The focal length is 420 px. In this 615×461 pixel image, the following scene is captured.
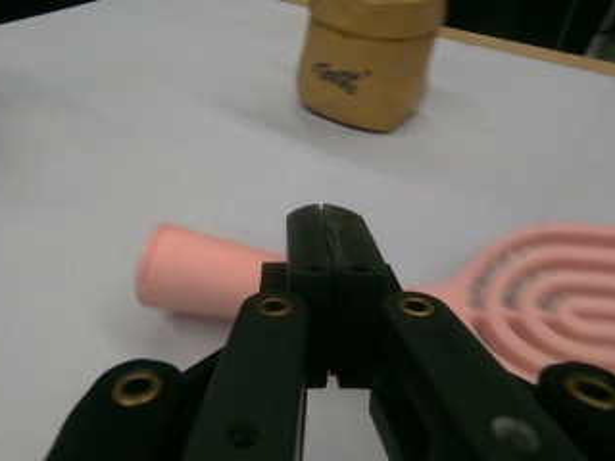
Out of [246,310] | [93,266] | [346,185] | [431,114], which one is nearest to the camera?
[246,310]

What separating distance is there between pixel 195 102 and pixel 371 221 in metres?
0.163

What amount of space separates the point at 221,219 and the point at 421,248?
0.094 m

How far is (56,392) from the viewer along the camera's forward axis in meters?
0.135

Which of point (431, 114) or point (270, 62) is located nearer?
point (431, 114)

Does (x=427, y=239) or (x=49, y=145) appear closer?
(x=427, y=239)

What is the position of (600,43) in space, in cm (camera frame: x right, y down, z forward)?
(90.6, -58.1, 133.1)

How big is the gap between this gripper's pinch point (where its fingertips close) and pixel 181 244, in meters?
0.052

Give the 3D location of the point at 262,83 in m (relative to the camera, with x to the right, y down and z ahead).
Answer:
(-0.034, -0.111, 0.314)

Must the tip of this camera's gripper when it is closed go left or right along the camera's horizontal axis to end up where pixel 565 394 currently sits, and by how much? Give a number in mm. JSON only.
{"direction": "right", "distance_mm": 32}

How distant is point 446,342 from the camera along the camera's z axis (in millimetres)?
65

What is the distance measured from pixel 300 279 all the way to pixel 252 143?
185mm

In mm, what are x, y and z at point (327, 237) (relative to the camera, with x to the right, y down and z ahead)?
(5, 2, 96)

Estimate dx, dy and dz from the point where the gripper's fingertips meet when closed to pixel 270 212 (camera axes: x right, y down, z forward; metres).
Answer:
(-0.022, -0.015, 0.093)

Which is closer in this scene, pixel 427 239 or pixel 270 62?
pixel 427 239

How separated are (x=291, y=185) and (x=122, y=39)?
0.272m

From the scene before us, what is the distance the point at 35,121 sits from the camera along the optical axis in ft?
0.865

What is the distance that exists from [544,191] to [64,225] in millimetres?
243

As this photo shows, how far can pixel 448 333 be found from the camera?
6.7 centimetres

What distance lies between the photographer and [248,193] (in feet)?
0.709

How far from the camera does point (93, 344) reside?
148 millimetres

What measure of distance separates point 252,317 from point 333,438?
0.258 ft

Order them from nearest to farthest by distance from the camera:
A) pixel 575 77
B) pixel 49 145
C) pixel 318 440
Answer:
pixel 318 440 → pixel 49 145 → pixel 575 77

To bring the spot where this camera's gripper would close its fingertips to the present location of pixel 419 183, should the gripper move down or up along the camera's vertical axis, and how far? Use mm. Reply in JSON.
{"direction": "up", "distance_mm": 32}

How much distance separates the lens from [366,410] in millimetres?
136

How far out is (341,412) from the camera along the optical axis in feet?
0.443

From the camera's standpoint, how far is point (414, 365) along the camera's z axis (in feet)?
0.202
